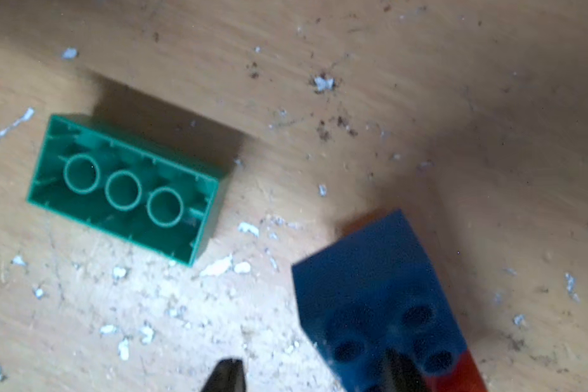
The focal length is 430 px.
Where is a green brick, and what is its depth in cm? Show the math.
Position in the image: (110, 179)
Edges: (107, 233), (144, 140)
Size in pixels = sqrt((144 - 107)^2 + (233 - 140)^2) = 100 px
True size: about 3.4 cm
Distance = focal length * true size / size in pixels = 430 * 3.4 / 100 = 14.6 cm
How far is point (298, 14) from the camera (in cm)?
16.5
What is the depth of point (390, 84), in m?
0.164
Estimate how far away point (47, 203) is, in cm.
15.1
